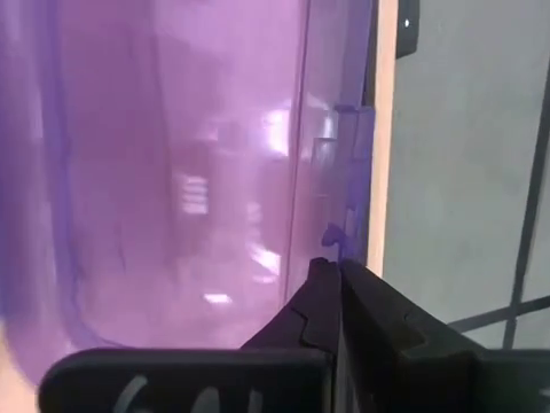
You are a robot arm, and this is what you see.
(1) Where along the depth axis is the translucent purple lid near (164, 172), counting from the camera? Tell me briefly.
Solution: Estimated at 200 mm.
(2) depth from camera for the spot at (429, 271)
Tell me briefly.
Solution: Somewhere near 1436 mm.
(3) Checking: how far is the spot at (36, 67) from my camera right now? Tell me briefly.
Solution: Roughly 173 mm.
